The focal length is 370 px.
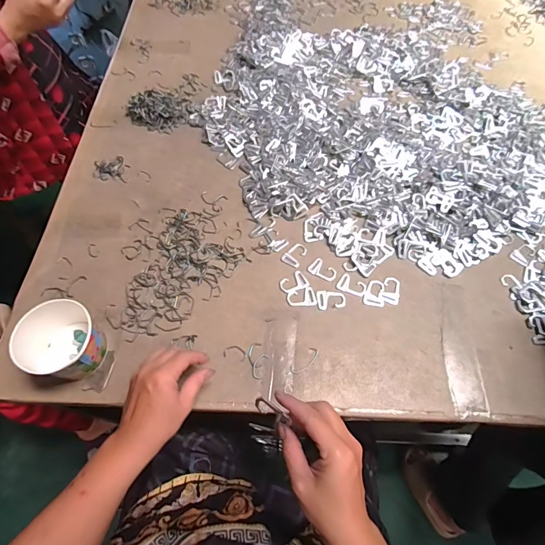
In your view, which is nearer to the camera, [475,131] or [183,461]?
[183,461]

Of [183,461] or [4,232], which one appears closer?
[183,461]

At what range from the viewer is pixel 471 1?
926 millimetres

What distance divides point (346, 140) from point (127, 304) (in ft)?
1.558

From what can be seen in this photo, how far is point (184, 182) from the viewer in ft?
2.127

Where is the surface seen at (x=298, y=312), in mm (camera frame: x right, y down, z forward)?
(38, 58, 535)

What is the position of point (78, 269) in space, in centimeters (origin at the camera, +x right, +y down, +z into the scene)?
(-30.3, -0.4, 57.0)

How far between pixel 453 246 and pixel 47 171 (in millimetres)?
940

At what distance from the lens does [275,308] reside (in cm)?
53.9

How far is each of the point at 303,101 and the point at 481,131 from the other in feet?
1.134

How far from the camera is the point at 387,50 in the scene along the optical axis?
0.797m

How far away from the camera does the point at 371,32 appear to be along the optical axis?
842mm

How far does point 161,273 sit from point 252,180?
0.746 ft

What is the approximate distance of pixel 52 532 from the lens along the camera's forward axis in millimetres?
331

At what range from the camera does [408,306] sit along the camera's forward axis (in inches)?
21.22

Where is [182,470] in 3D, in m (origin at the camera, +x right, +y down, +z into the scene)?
(-0.126, 0.278, 0.512)

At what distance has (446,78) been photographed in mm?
752

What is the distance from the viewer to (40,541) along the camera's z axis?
0.327m

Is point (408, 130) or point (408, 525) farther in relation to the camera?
point (408, 525)

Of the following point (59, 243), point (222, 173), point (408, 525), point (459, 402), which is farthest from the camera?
point (408, 525)

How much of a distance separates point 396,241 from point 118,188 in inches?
19.07

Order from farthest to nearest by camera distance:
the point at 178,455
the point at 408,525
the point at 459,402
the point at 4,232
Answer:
the point at 4,232
the point at 408,525
the point at 178,455
the point at 459,402

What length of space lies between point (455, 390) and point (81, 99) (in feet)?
3.468
